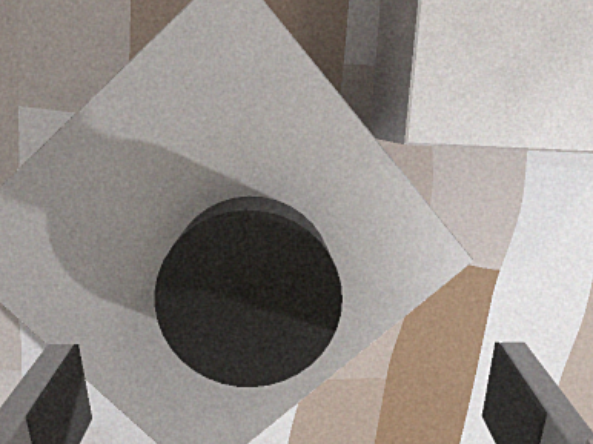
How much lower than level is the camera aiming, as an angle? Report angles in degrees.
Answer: 78°
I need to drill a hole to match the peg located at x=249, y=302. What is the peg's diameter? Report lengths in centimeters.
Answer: 5.4 centimetres
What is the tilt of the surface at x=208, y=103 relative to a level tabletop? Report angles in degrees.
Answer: 0°
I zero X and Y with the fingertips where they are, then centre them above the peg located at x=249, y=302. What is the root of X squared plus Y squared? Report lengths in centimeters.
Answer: 1.7 centimetres
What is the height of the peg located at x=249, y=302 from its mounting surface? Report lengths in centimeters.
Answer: 2.6 centimetres
